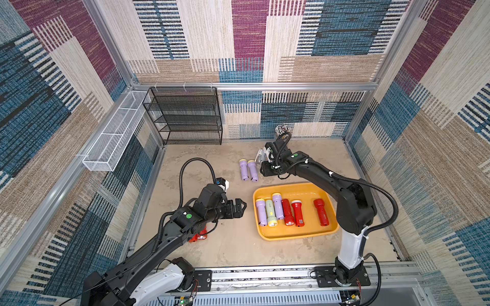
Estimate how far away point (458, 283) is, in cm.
62.4
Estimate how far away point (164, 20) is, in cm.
74.6
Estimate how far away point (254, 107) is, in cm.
108.6
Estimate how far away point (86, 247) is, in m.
0.687
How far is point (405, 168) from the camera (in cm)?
80.8
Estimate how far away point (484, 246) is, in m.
0.547
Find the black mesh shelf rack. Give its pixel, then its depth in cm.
(181, 114), 111.0 cm
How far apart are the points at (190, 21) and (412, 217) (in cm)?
117.4
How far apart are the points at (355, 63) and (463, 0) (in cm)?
34.9
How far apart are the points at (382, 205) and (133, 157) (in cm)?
126.5
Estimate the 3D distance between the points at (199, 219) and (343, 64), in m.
0.908
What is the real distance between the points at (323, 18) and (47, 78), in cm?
94.1
